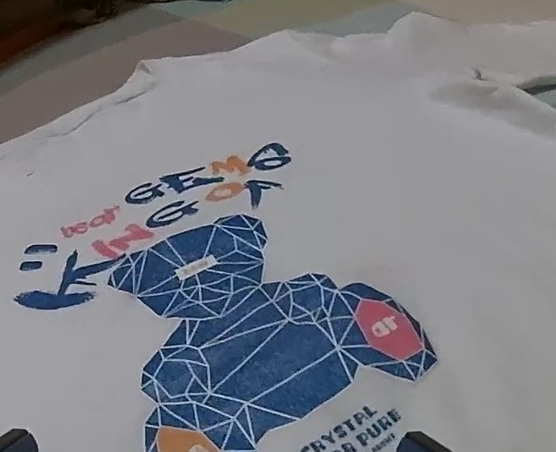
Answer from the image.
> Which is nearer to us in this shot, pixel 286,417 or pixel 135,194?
pixel 286,417
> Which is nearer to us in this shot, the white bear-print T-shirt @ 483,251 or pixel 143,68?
white bear-print T-shirt @ 483,251
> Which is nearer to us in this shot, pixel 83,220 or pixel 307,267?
pixel 307,267
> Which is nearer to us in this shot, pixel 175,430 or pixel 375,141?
pixel 175,430
